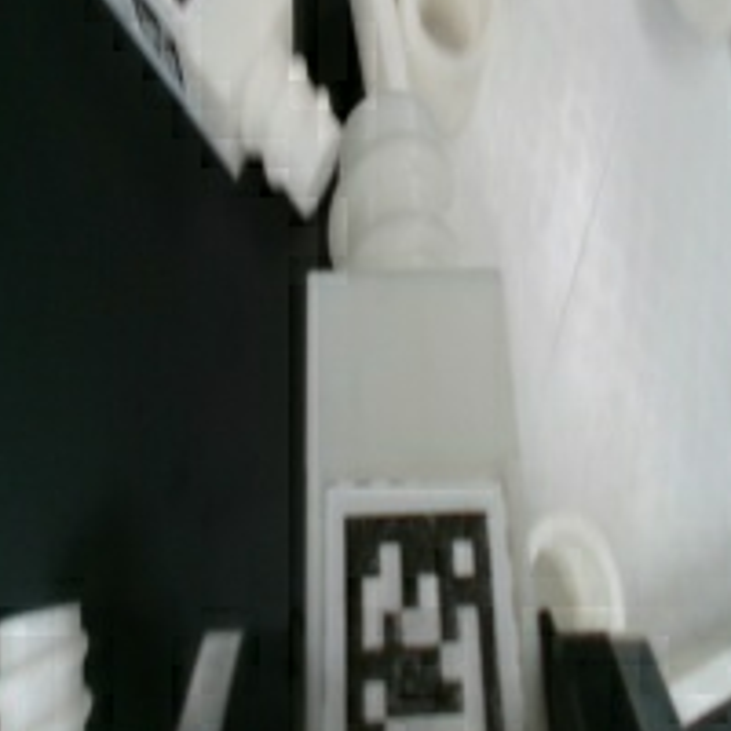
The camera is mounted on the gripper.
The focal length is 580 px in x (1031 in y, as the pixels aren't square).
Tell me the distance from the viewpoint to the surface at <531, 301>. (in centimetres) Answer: 19.9 centimetres.
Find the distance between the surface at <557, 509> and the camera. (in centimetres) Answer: 18.9 centimetres.
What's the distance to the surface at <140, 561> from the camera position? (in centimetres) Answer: 17.5 centimetres.
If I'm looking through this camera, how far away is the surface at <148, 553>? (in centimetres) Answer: 17.5 centimetres.
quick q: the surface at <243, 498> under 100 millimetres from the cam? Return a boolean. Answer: False
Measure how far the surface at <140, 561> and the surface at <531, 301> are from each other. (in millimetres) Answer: 135 millimetres.
